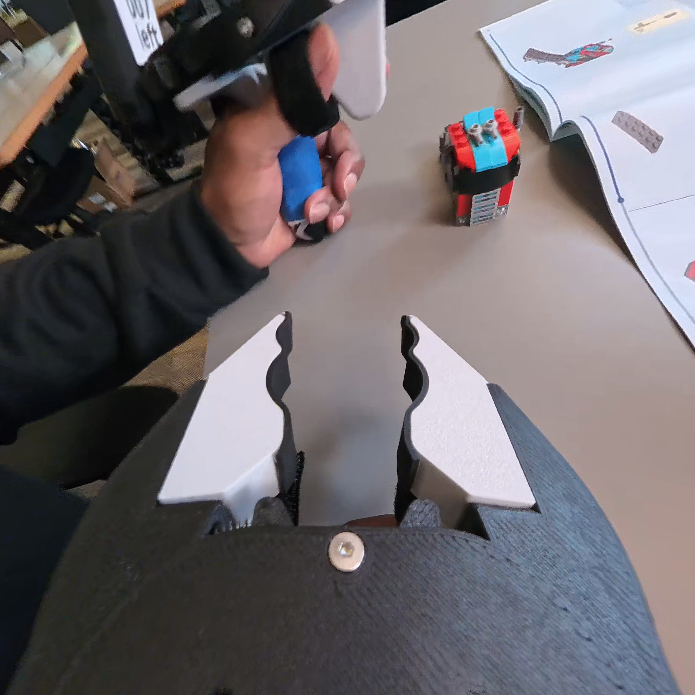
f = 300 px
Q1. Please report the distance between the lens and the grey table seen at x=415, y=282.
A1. 0.199 m

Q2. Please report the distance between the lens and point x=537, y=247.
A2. 0.184 m

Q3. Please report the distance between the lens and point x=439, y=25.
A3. 0.332 m

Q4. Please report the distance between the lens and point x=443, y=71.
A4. 0.293 m

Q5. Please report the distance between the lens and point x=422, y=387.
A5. 0.093 m

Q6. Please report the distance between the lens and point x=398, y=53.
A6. 0.331 m

